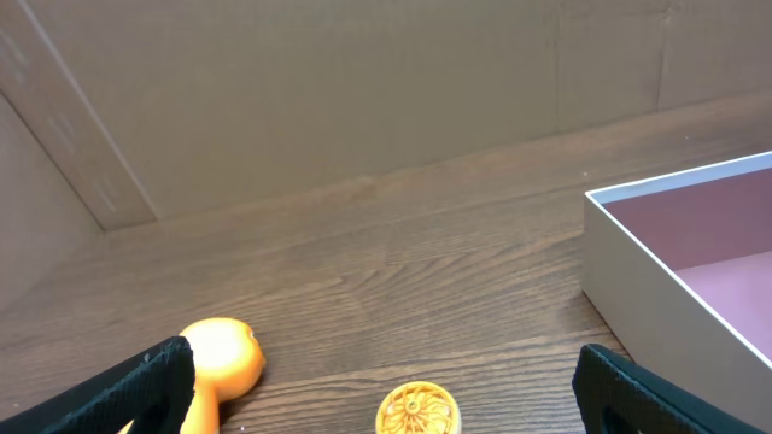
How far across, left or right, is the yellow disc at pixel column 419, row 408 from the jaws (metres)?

right: 0.019

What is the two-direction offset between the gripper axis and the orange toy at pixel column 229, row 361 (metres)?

left: 0.113, down: 0.143

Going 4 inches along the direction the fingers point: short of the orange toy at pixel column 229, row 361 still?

Yes.

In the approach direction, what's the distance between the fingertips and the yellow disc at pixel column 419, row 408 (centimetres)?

9.1

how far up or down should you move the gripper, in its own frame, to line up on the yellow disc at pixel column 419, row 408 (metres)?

down: 0.135

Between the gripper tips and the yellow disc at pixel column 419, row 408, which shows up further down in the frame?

The yellow disc at pixel column 419, row 408.

